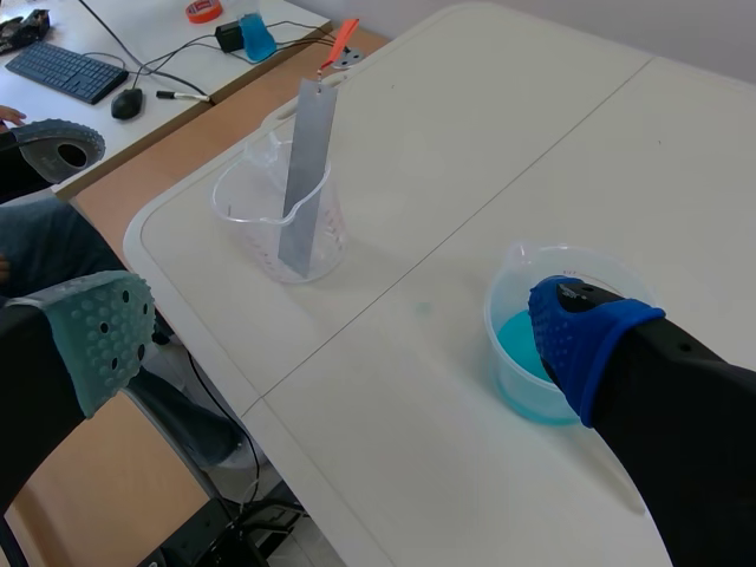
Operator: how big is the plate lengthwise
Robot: I'd guess 5.6 inches.
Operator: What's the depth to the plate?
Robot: Its depth is about 14.4 inches.
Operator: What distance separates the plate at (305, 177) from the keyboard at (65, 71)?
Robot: Just about 44.1 inches.
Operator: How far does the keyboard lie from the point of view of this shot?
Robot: Roughly 43.8 inches from the viewpoint.
